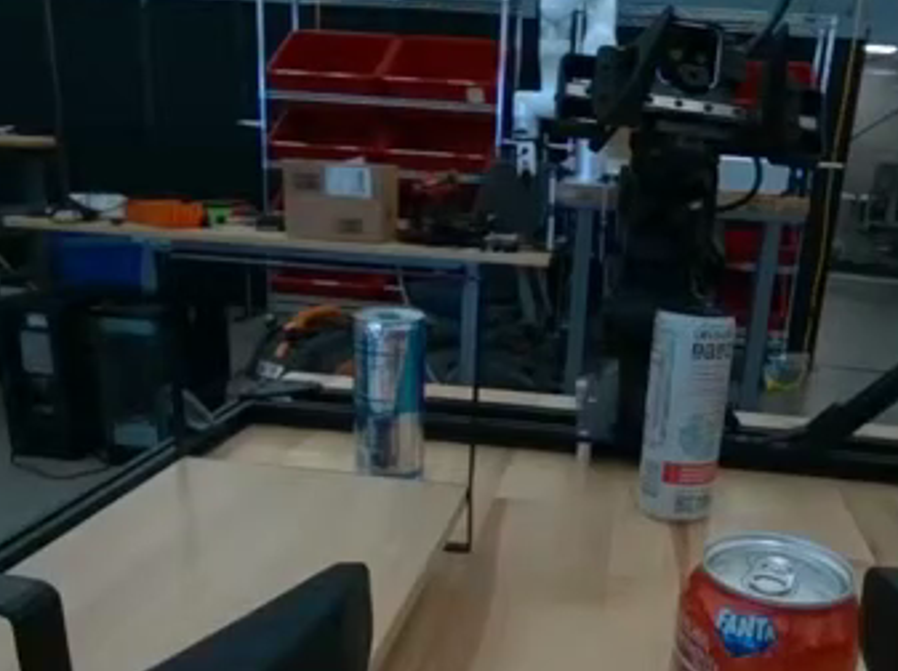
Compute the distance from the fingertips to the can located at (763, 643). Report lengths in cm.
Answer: 18.6
